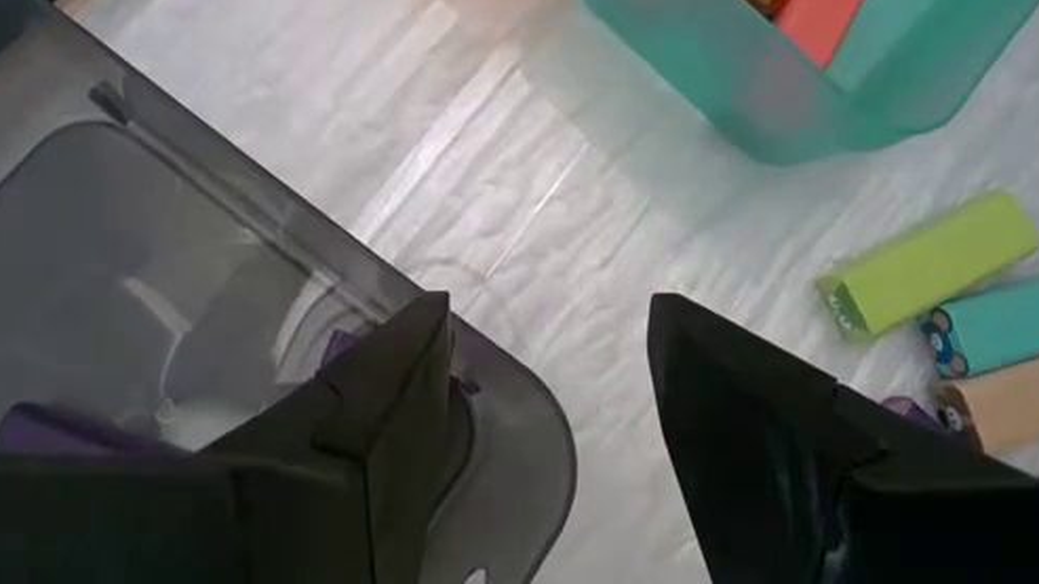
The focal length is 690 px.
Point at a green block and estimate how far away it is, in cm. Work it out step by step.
Position in the image: (928, 266)
Endpoints: (833, 314), (1027, 217)
Apparent span = √((1027 - 833)² + (314 - 217)²) = 217 px
Physical span ≈ 7.9 cm
Depth = focal length × physical span / apparent span = 690 × 7.9 / 217 = 25.1 cm
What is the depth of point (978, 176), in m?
0.260
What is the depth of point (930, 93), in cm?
20.8
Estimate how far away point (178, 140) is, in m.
0.233
